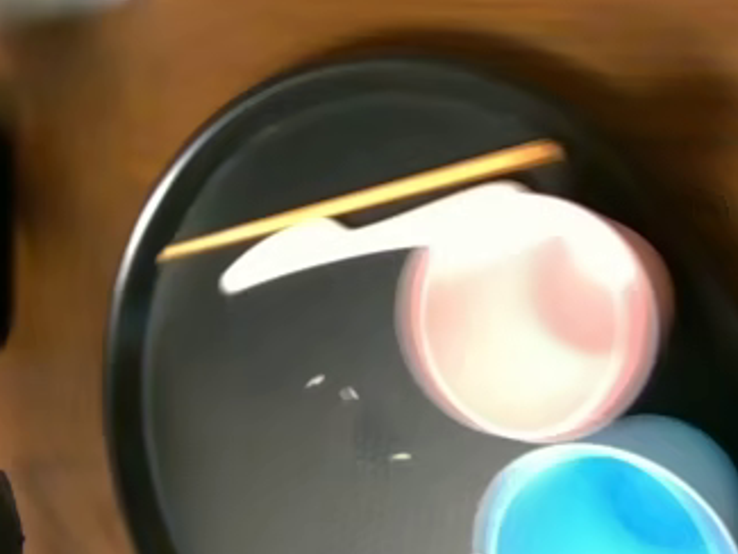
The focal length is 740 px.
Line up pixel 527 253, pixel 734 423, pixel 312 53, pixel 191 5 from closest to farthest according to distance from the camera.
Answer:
pixel 527 253, pixel 734 423, pixel 312 53, pixel 191 5

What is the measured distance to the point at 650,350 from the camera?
21.8 centimetres

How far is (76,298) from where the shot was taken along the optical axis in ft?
1.605

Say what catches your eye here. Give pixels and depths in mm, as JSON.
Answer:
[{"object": "pink cup", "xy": [532, 309], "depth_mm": 243}]

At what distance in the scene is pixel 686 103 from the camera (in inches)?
10.93

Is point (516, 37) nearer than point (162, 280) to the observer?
Yes

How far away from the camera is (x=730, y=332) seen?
26.7cm

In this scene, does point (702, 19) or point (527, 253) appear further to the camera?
point (702, 19)

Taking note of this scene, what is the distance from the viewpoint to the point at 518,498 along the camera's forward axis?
0.814ft

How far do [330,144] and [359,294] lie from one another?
76 mm

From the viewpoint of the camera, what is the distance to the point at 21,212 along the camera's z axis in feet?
1.694

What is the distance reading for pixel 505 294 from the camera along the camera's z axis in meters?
0.243

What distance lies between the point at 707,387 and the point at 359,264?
165mm

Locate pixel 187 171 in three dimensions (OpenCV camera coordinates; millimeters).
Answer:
(-99, -58, 404)

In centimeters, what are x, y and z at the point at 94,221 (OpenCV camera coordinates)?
(-17.6, -3.6, 47.4)

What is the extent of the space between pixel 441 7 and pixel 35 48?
30.8cm

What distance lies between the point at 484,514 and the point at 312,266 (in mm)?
145

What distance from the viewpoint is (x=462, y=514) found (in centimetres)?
34.1
